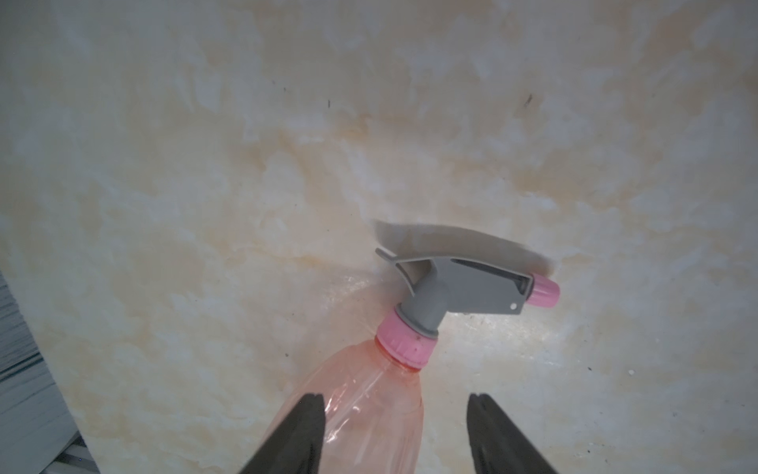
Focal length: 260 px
Operator: Please find the distance between the pink nozzle at pixel column 409, row 346 and the gripper's fingertips.
Robot: 39 millimetres
